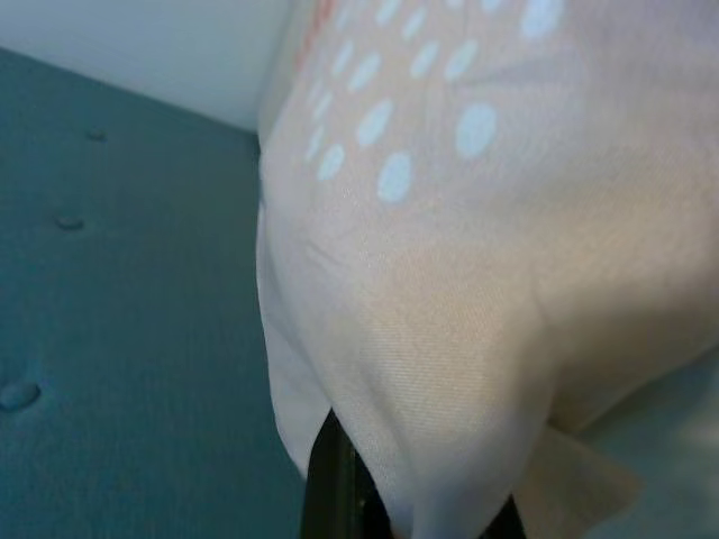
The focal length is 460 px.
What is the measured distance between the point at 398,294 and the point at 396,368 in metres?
0.011

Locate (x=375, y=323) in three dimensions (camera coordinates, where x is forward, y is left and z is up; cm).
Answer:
(6.7, -0.2, -0.8)

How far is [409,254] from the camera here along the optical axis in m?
0.072

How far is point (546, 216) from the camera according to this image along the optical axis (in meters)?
0.069

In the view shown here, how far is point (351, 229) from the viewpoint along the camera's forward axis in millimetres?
85

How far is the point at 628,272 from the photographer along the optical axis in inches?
2.59

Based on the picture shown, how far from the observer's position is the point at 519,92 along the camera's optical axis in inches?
3.09

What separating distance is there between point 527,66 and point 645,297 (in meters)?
0.043

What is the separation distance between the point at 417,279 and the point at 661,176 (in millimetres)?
39

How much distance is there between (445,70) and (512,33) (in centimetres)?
1.6

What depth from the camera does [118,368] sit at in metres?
0.363

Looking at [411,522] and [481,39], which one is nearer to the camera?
[411,522]

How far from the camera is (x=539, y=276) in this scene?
67mm

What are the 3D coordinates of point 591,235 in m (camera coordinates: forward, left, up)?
(0.067, -0.034, 0.005)

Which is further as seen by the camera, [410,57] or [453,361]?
[410,57]

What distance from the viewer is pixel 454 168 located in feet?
0.266

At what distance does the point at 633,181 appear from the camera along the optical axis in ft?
0.224

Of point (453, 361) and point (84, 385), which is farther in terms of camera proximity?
point (84, 385)

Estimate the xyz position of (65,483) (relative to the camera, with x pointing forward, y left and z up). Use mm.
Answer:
(285, 184, -133)

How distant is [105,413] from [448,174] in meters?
0.342

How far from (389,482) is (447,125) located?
6.3cm

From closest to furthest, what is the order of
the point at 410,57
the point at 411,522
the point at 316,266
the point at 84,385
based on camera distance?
1. the point at 411,522
2. the point at 316,266
3. the point at 410,57
4. the point at 84,385

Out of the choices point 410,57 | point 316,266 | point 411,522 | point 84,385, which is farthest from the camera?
point 84,385
